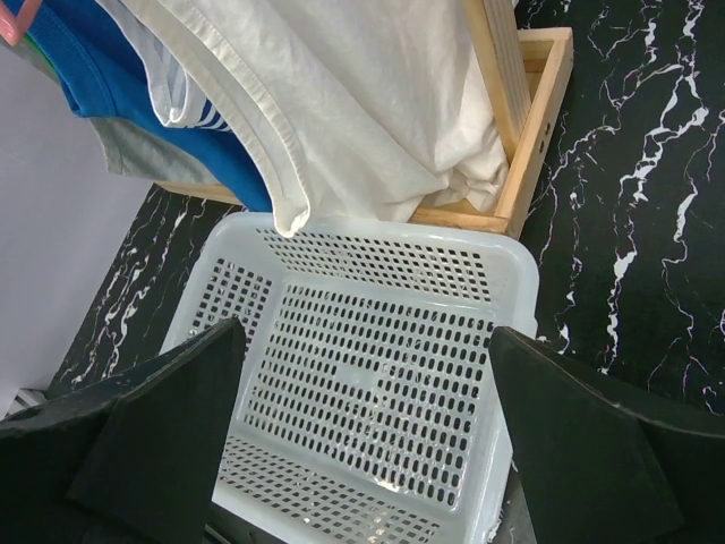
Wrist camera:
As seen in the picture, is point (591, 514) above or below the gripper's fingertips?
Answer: below
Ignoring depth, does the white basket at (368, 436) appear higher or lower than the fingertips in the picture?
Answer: lower
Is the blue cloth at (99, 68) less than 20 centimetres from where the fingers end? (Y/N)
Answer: N
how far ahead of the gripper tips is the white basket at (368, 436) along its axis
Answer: 8.0 centimetres
